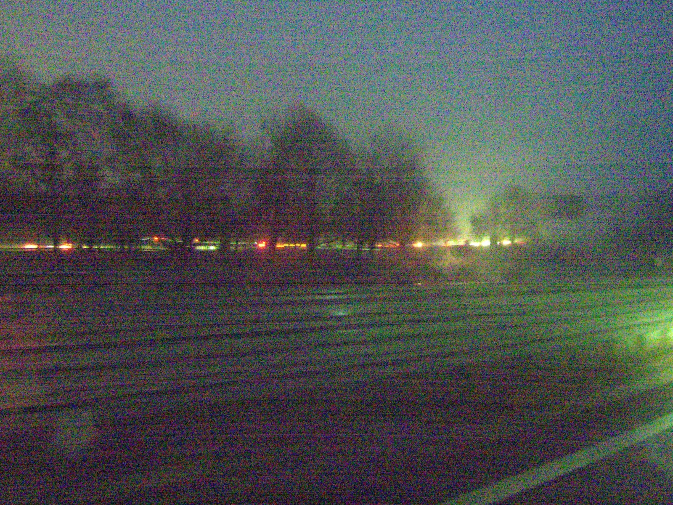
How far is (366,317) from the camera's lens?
3368 mm

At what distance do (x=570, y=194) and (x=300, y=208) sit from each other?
29095 mm

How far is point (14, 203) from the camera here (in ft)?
78.8

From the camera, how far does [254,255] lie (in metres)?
58.0

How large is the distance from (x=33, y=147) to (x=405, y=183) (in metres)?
23.1

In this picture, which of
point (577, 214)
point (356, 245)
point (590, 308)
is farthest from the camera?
point (356, 245)

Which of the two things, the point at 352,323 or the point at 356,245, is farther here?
the point at 356,245

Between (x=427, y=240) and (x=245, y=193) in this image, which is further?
(x=427, y=240)

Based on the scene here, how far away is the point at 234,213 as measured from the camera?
2309 cm

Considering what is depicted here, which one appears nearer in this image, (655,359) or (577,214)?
(655,359)

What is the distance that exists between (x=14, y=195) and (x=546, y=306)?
1383 inches

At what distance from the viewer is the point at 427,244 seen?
3139 cm

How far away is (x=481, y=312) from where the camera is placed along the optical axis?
4105mm

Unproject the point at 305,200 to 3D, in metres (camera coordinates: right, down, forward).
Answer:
(-2.76, -4.43, 36.72)

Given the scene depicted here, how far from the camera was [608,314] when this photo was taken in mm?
5447

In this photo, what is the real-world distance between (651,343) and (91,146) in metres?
26.5

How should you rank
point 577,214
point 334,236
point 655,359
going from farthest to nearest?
1. point 577,214
2. point 334,236
3. point 655,359

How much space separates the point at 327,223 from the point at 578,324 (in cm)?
2836

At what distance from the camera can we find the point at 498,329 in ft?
13.7

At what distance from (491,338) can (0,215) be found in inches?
1041

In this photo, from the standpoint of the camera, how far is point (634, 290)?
232 inches

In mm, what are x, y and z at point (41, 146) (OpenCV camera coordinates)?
(-15786, -5425, 21671)

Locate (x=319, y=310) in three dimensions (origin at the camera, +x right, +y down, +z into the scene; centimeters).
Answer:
(-13, 41, 304)
